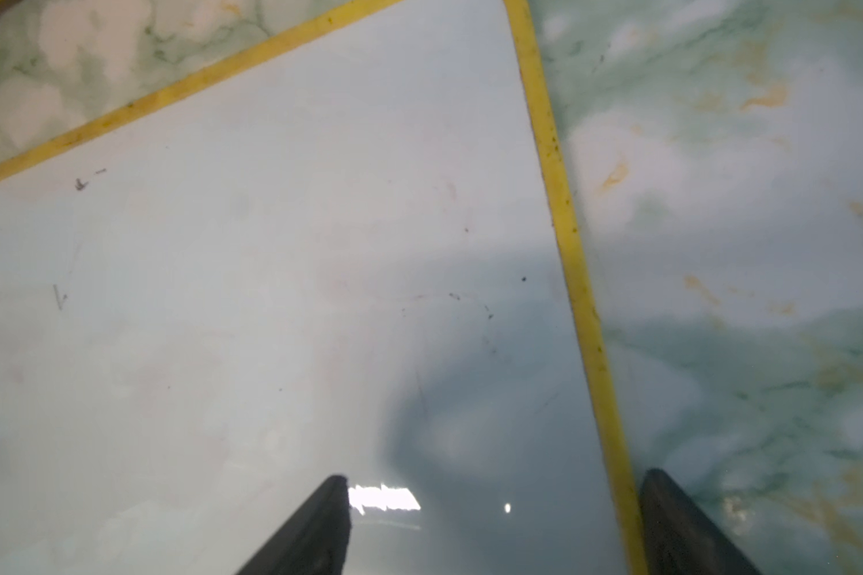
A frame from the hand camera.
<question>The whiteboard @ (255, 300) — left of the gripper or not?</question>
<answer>Yes.</answer>
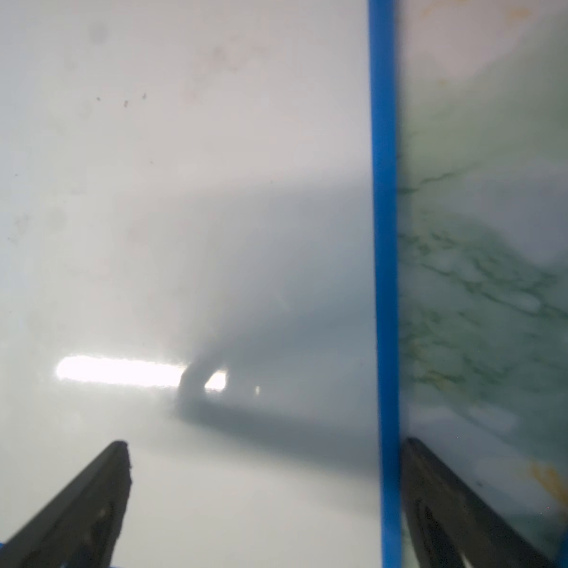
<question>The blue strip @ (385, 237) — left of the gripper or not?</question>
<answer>No.</answer>
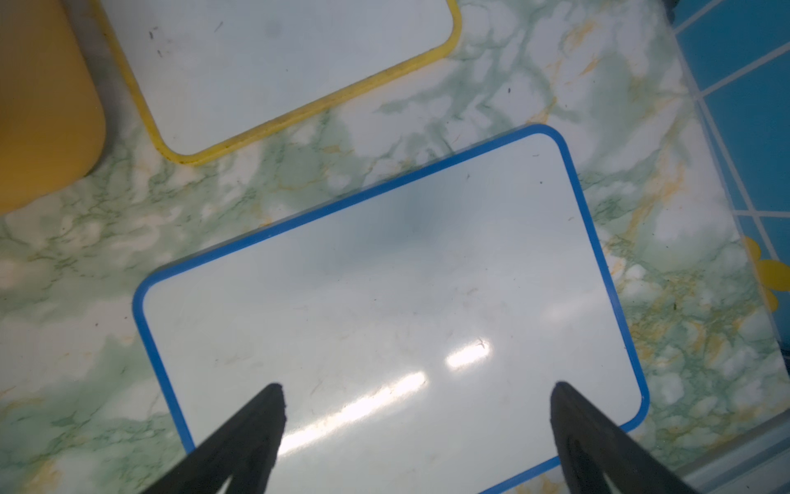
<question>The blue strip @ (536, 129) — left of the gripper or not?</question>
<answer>No.</answer>
